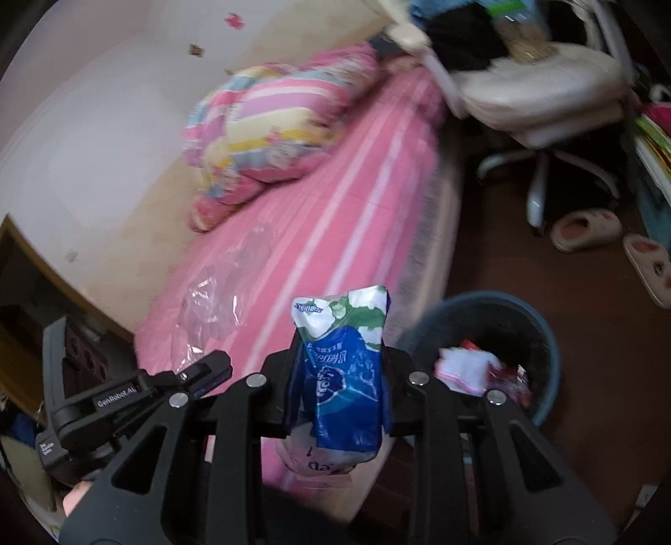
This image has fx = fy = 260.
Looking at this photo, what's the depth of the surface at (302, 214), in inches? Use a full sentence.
Measured from the camera, the surface at (302, 214) is 20.6 inches away.
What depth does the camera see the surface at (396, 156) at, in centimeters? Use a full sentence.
The surface at (396, 156) sits 53.6 centimeters from the camera.
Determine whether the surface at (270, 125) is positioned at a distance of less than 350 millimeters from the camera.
No.
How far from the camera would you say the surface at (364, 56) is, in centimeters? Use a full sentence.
Looking through the camera, the surface at (364, 56) is about 86.0 centimeters away.
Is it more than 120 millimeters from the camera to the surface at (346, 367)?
No.
